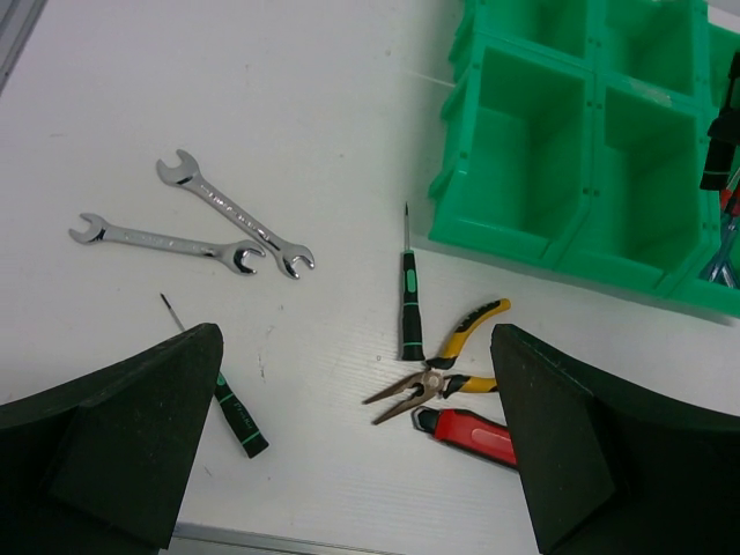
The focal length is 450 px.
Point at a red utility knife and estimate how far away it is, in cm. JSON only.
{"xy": [458, 428], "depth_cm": 36.4}
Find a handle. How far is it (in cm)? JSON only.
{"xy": [239, 421], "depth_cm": 33.2}
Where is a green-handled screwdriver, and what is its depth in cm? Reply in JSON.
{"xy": [412, 352], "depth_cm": 37.5}
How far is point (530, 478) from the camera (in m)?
0.12
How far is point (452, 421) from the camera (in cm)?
36.6
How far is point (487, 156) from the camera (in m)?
0.45
